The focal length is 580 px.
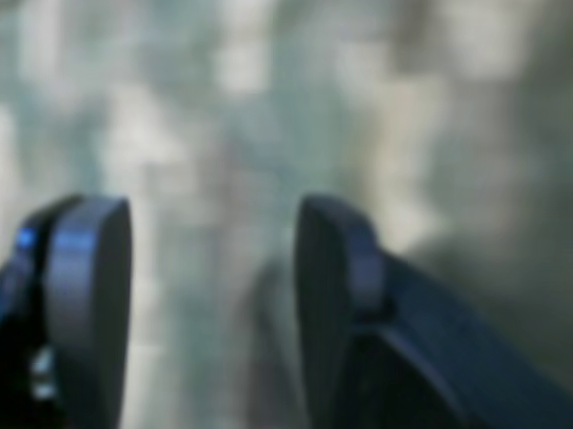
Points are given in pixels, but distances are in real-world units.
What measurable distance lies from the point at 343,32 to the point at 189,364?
0.097 metres

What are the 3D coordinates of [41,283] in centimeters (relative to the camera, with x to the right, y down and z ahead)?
(-3.6, 1.0, 8.0)

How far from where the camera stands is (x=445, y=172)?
14.6cm

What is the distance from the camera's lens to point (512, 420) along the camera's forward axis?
2.46 inches

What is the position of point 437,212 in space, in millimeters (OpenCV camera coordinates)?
(35, 0, 144)

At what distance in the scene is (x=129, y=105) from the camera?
17.1 centimetres

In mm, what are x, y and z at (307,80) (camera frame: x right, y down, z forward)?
(5, -35, 160)

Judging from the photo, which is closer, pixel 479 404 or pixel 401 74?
pixel 479 404

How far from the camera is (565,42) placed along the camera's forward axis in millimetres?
147

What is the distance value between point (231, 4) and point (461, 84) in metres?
0.068

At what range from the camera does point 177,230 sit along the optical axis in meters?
0.157

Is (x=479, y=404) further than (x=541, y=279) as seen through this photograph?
No

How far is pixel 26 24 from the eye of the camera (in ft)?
0.609

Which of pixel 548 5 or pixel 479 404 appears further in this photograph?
pixel 548 5

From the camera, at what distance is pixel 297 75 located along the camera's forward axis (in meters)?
0.161

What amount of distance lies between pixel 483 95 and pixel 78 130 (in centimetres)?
11.3

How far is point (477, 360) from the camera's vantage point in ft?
0.237

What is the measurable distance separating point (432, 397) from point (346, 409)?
2.4 cm

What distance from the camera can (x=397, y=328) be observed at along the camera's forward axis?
7.9 cm

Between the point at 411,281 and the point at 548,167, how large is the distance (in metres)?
0.067

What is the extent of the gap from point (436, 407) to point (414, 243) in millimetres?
77
